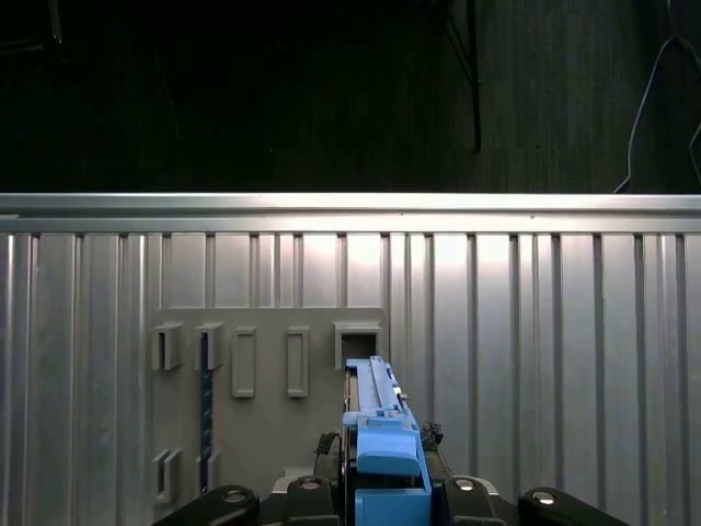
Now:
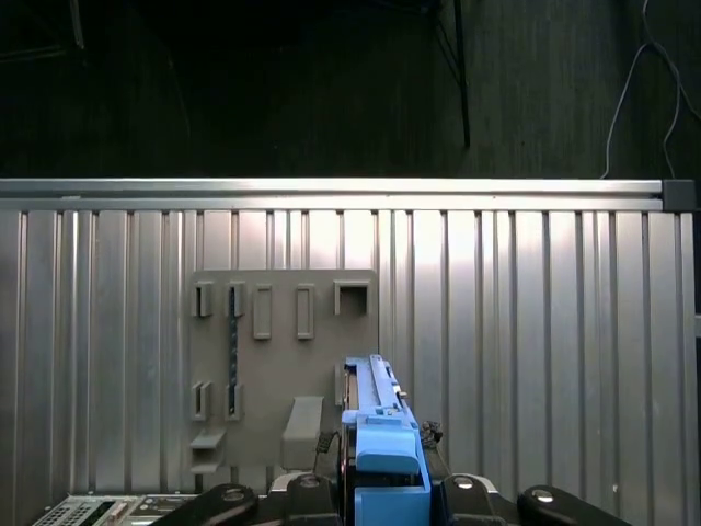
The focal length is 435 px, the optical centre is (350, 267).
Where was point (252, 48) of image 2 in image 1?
[245, 44]
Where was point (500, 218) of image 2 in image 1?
[540, 243]
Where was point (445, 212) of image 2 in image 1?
[473, 235]
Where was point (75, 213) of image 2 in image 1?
[10, 236]
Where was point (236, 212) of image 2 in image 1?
[211, 235]
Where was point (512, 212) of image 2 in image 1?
[555, 234]
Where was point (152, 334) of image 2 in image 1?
[107, 389]
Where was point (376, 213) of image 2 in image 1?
[387, 236]
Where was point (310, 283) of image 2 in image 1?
[304, 326]
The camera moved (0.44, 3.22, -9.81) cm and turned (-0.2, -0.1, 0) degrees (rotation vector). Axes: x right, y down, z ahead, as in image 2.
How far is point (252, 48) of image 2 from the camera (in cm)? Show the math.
Match in image 1: (245, 44)
Lens distortion: small
Corrected for the turn = (245, 44) rotated by (0.2, 0.1, 0) degrees = (246, 42)
Disparity in x = 246 - 252 = -6 px, too small to triangulate
Depth by eye ≈ 127.3 cm
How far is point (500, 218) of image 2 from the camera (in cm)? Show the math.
Match in image 1: (540, 243)
Lens distortion: small
Corrected for the turn = (540, 243) rotated by (0.2, 0.1, 0) degrees = (541, 241)
Disparity in x = 541 - 500 = 41 px
Pixels from centre = 541 - 350 = 191 px
Depth = (focal length * move right - pixels from centre * move ahead) / disparity = (435 * 0.44 - 191 * (-9.81)) / 41 = (191.4 - (-1873.71)) / 41 = 2065.11 / 41 = 50.4 cm
